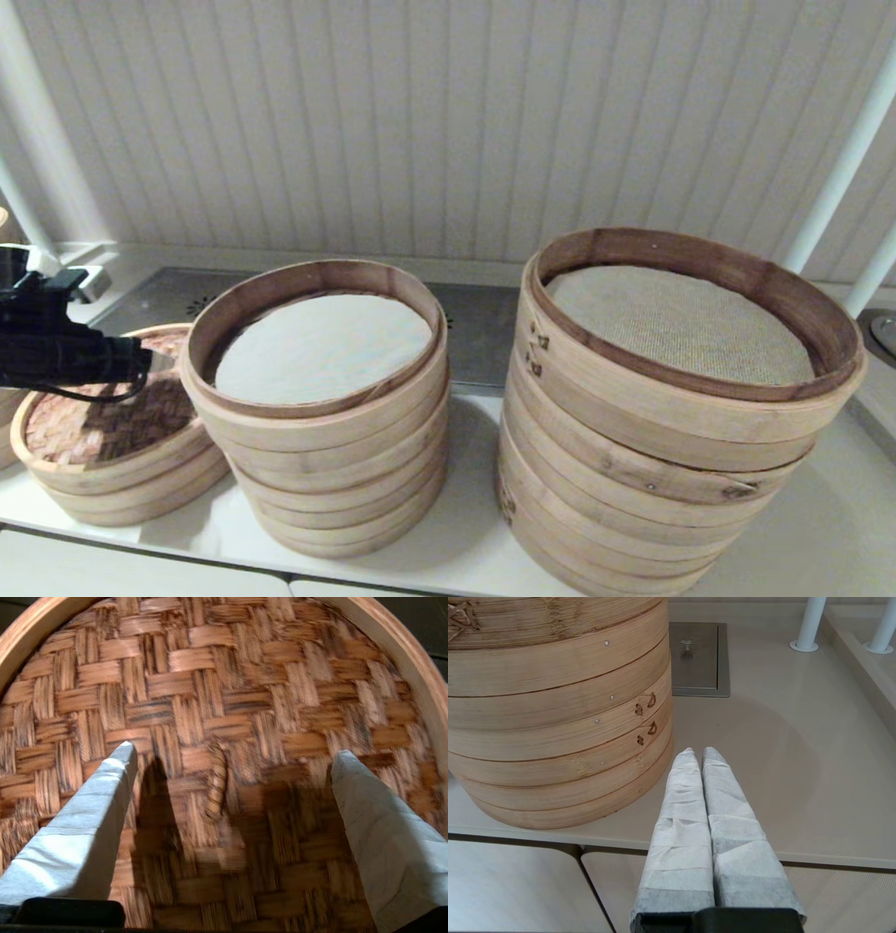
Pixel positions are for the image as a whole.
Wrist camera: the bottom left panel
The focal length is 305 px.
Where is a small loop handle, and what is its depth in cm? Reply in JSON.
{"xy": [217, 784], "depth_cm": 15.2}
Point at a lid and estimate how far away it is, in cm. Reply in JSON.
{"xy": [210, 666], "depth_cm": 16.3}
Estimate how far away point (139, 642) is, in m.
0.168
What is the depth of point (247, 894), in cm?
14.9
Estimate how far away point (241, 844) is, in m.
0.150
